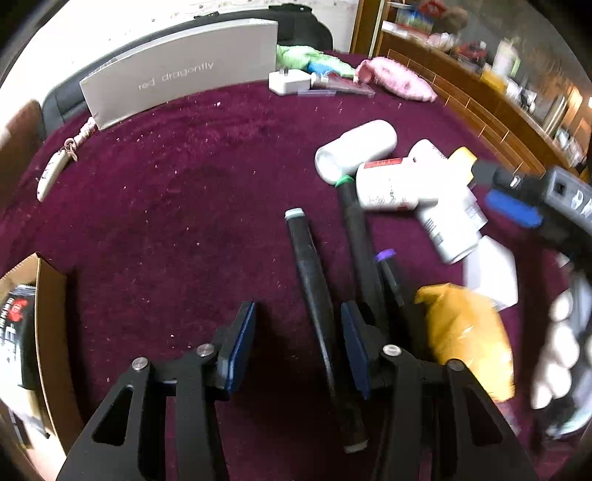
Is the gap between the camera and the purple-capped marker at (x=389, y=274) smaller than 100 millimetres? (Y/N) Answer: N
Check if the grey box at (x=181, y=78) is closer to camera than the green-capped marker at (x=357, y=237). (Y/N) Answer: N
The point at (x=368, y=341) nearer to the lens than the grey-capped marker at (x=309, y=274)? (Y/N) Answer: Y
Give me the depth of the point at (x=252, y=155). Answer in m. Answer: 0.184
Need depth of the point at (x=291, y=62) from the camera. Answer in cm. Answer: 29.4
